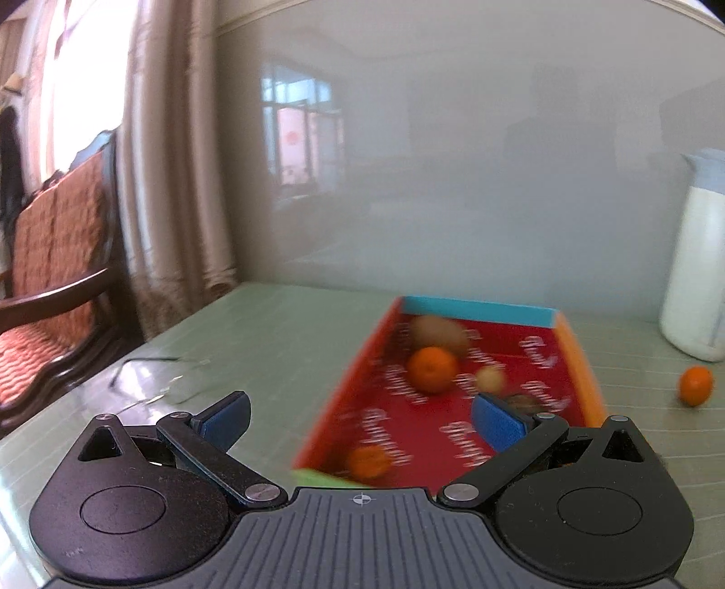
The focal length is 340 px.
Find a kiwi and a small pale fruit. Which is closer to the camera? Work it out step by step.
Kiwi: pixel (437, 333), depth ≈ 30.1 cm
Small pale fruit: pixel (490, 378), depth ≈ 26.1 cm
Comparison: 26.1 < 30.1
Answer: small pale fruit
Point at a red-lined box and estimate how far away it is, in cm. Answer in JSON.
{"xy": [580, 363], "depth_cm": 21.7}
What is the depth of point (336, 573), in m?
0.04
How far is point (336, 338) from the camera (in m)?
0.39
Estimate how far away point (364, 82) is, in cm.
42.8
